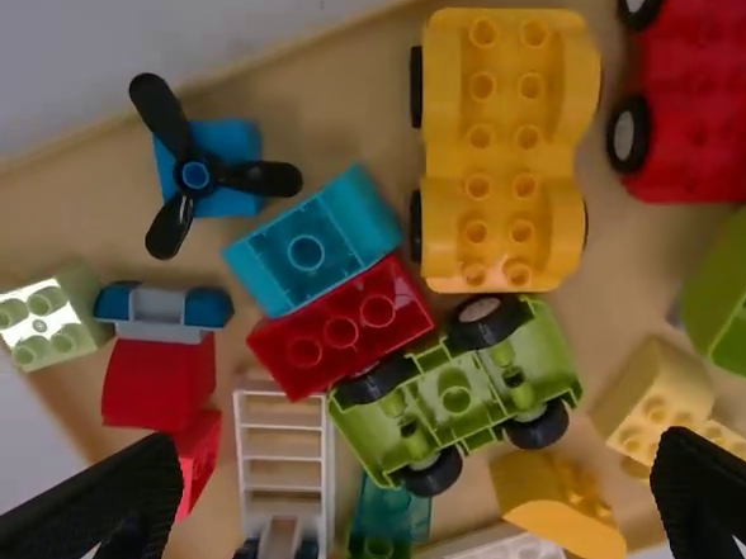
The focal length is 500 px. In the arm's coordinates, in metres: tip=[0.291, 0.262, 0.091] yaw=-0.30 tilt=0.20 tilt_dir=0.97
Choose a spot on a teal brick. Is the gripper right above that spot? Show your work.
Teal brick: at (311, 241)
Where the gripper would land: (403, 307)
Error right in the image ≈ -0.032 m
Error up in the image ≈ 0.026 m
Image right, in the arm's axes = (cos(yaw), sin(yaw)) = (cos(-0.30), sin(-0.30)) = (0.955, -0.296)
Image up, in the arm's axes = (-sin(yaw), cos(yaw)) = (0.296, 0.955)
Move = error right × image right + error up × image up = -0.032 × (0.955, -0.296) + 0.026 × (0.296, 0.955) = (-0.023, 0.034) m
Target = tip + move = (0.291, 0.262) + (-0.023, 0.034) = (0.268, 0.296) m
Distance to move = √((-0.023)² + 0.034²) = 0.041 m
Lined up (within 0.02 m)? 0.041 ≥ 0.02, so no
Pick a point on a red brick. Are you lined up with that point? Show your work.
Red brick: at (340, 328)
Where the gripper would land: (403, 307)
Error right in the image ≈ -0.023 m
Error up in the image ≈ -0.007 m
Image right, in the arm's axes = (cos(yaw), sin(yaw)) = (cos(-0.30), sin(-0.30)) = (0.955, -0.296)
Image up, in the arm's axes = (-sin(yaw), cos(yaw)) = (0.296, 0.955)
Move = error right × image right + error up × image up = -0.023 × (0.955, -0.296) + (-0.007) × (0.296, 0.955) = (-0.024, 0.000) m
Target = tip + move = (0.291, 0.262) + (-0.024, 0.000) = (0.267, 0.262) m
Distance to move = √((-0.024)² + 0.000²) = 0.024 m
Lined up (within 0.02 m)? 0.024 ≥ 0.02, so no
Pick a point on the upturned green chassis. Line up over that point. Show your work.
Upturned green chassis: at (456, 399)
Where the gripper would land: (403, 307)
Error right in the image ≈ 0.021 m
Error up in the image ≈ -0.042 m
Image right, in the arm's axes = (cos(yaw), sin(yaw)) = (cos(-0.30), sin(-0.30)) = (0.955, -0.296)
Image up, in the arm's axes = (-sin(yaw), cos(yaw)) = (0.296, 0.955)
Move = error right × image right + error up × image up = 0.021 × (0.955, -0.296) + (-0.042) × (0.296, 0.955) = (0.008, -0.046) m
Target = tip + move = (0.291, 0.262) + (0.008, -0.046) = (0.299, 0.216) m
Distance to move = √(0.008² + (-0.046)²) = 0.047 m
Lined up to begin with (within 0.02 m)? 0.047 ≥ 0.02, so no
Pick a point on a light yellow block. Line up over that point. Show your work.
Light yellow block: at (660, 402)
Where the gripper would land: (403, 307)
Error right in the image ≈ 0.110 m
Error up in the image ≈ -0.048 m
Image right, in the arm's axes = (cos(yaw), sin(yaw)) = (cos(-0.30), sin(-0.30)) = (0.955, -0.296)
Image up, in the arm's axes = (-sin(yaw), cos(yaw)) = (0.296, 0.955)
Move = error right × image right + error up × image up = 0.110 × (0.955, -0.296) + (-0.048) × (0.296, 0.955) = (0.091, -0.078) m
Target = tip + move = (0.291, 0.262) + (0.091, -0.078) = (0.382, 0.184) m
Distance to move = √(0.091² + (-0.078)²) = 0.120 m
Lined up to begin with (within 0.02 m)? 0.120 ≥ 0.02, so no
